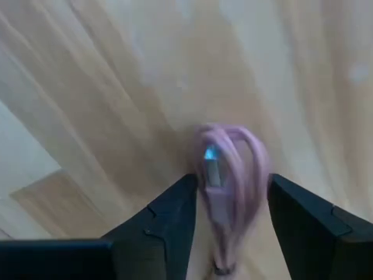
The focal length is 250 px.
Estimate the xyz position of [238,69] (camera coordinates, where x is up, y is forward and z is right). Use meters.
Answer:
(0.027, 0.095, 0.020)

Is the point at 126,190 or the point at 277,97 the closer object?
the point at 277,97

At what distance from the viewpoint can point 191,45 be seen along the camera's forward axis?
9.3 cm

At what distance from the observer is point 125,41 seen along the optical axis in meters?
0.094

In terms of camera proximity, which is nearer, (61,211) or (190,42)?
(190,42)

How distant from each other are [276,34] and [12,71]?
100 millimetres

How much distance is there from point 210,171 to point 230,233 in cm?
3.6

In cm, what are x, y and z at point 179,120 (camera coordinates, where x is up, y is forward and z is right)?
(0.8, 10.6, -0.3)

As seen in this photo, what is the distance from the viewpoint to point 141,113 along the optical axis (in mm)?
106

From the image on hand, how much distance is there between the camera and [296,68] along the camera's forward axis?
0.093 metres

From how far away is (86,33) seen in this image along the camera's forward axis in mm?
94

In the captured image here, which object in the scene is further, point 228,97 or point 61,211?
point 61,211

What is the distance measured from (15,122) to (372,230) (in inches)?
5.16

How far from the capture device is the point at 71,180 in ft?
0.401

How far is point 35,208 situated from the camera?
13.1 cm

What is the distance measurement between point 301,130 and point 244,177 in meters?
0.032

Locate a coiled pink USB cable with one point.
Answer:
(230,179)

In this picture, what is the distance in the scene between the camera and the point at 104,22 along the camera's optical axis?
0.092m
